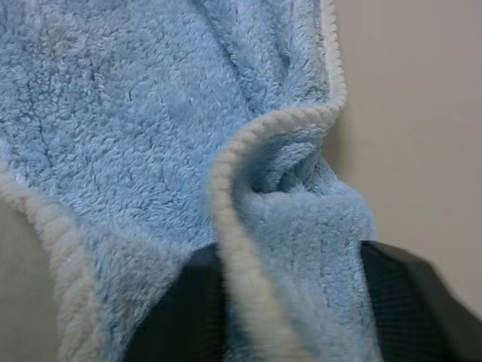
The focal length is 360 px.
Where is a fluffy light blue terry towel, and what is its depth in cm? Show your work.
Location: (152, 130)
Edge pixels: (27, 215), (370, 214)
Apparent size = sqrt((370 - 27)^2 + (215 - 214)^2) = 343 px
Real size ≈ 10.0 cm
Depth = focal length * real size / apparent size = 360 * 10.0 / 343 = 10.5 cm
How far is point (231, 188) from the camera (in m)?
0.092
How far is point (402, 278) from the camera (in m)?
0.076
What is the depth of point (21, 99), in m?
0.094
